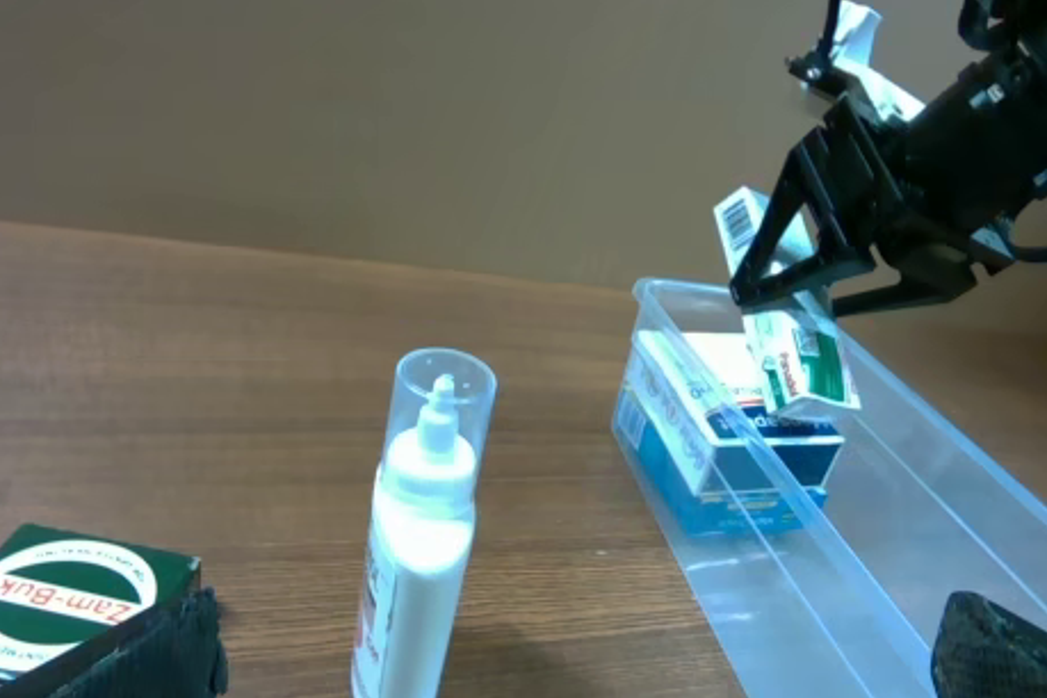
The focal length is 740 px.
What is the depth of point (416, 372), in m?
0.217
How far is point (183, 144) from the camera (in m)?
0.517
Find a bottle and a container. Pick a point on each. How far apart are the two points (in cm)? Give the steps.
Bottle: at (423, 521), depth ≈ 21.5 cm
Container: at (822, 594), depth ≈ 27.2 cm
Offset across the image ≈ 14.0 cm
Depth offset = 27.2 − 21.5 = 5.7 cm
Distance = √(offset across the image² + depth offset²) = √(14.0² + 5.7²) = 15.1 cm
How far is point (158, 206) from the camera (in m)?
0.533
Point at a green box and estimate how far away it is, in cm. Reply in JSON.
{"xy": [62, 582], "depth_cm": 25.3}
